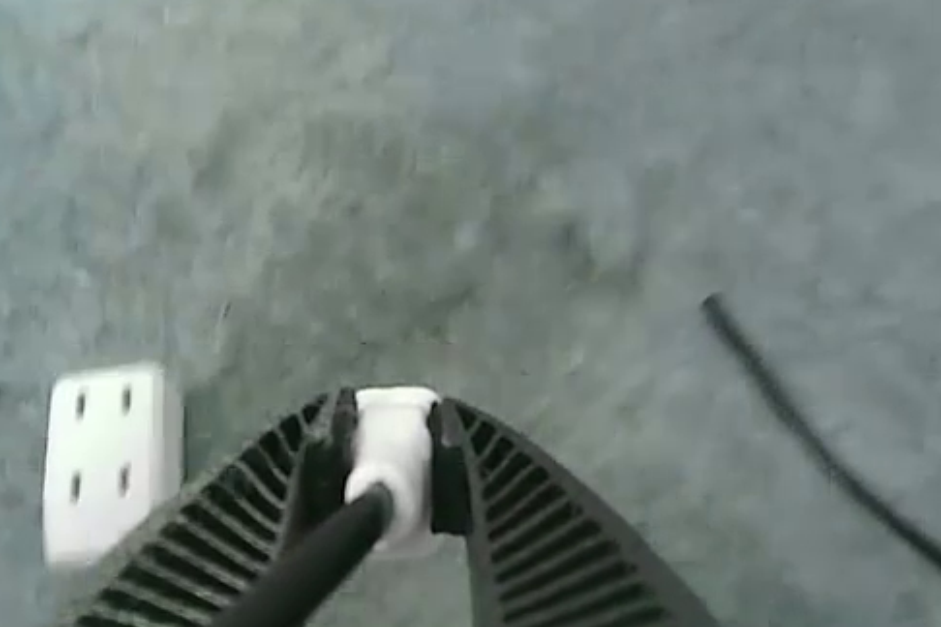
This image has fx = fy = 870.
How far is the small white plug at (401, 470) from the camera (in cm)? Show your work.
Real span ≈ 1.1 cm
Endpoints: (350, 467), (431, 472)
Apparent span = √((431 - 350)² + (472 - 467)²) = 81 px
Distance = focal length × real span / apparent span = 870 × 1.1 / 81 = 11.8 cm
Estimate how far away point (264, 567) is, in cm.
9.2
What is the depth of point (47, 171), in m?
0.298
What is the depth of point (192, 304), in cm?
27.1
